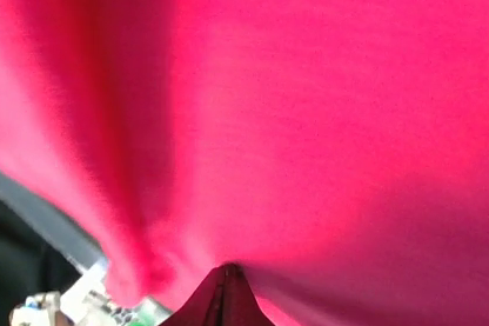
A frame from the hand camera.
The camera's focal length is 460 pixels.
Q: How far is the red fabric at <366, 122> from where the fingertips are? Reply in plain English.
A: 7.1cm in a straight line.
